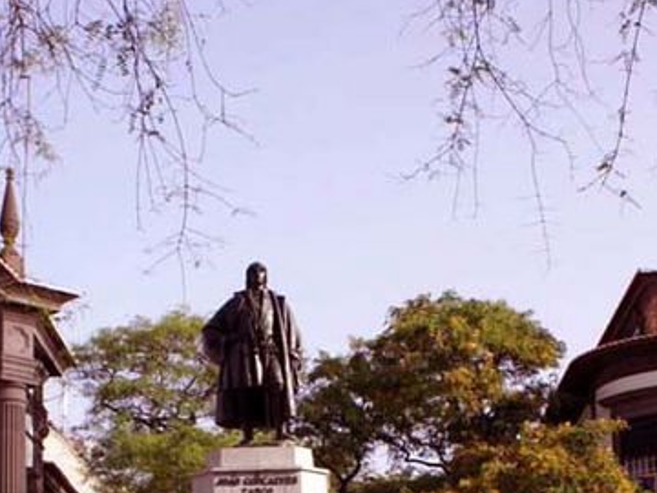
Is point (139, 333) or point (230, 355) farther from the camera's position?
point (139, 333)

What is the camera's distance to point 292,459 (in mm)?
22392

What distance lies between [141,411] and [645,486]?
37.6 feet

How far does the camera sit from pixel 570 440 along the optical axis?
4359 centimetres

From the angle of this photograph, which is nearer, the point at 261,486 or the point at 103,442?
the point at 261,486

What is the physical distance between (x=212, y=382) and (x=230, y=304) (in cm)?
2328

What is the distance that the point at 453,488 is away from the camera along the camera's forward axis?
42583 mm

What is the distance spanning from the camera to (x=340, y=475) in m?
45.3

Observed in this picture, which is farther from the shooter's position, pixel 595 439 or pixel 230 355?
pixel 595 439

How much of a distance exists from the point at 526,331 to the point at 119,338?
29.5 feet

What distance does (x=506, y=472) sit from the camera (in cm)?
4195

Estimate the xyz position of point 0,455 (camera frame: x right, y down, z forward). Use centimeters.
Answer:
(-586, 374, 3769)

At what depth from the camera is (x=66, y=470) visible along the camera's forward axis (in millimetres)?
68771

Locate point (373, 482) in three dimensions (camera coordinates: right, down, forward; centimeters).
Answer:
(95, 502, 4498)

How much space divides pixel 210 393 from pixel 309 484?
23791 mm

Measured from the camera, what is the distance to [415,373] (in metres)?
44.6

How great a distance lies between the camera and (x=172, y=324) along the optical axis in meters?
46.3

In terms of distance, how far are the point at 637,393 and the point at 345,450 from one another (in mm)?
7757

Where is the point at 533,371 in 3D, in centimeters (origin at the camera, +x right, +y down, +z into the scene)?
(444, 270, 4586)

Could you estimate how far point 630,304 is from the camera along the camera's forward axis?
5194 centimetres

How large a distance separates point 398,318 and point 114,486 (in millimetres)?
7086
